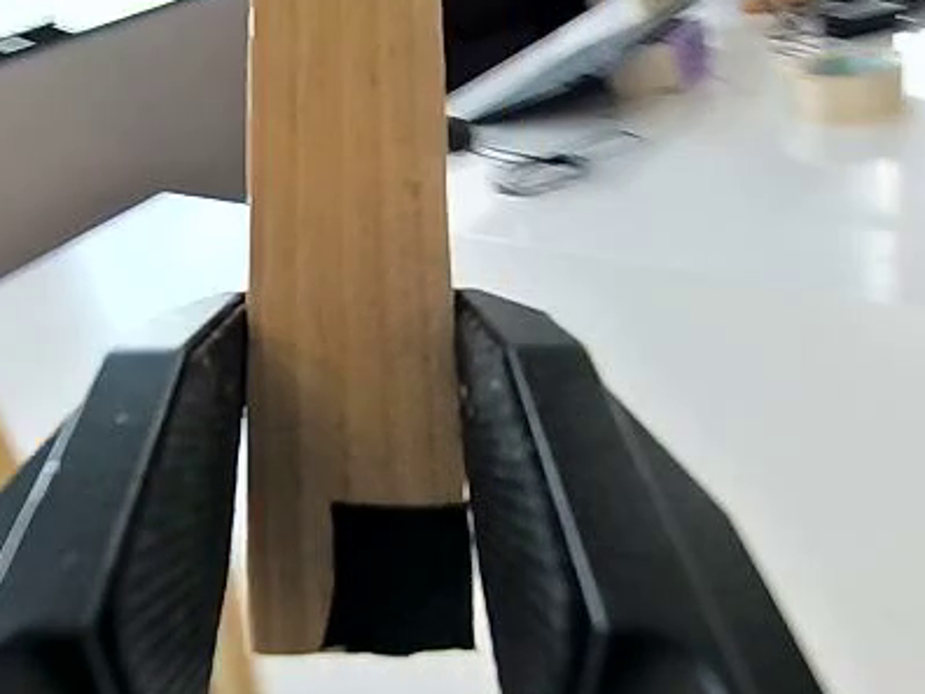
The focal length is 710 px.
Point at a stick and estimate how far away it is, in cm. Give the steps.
Pixel: (342, 141)
Endpoints: (248, 163), (445, 161)
Span in pixels = √((445 − 248)² + (163 − 161)²) = 197 px
Real span ≈ 2.7 cm
Depth = focal length × real span ÷ span in pixels = 710 × 2.7 ÷ 197 = 9.7 cm
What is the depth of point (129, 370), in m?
0.072
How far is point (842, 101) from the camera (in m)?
0.684
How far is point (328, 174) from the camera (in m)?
0.099
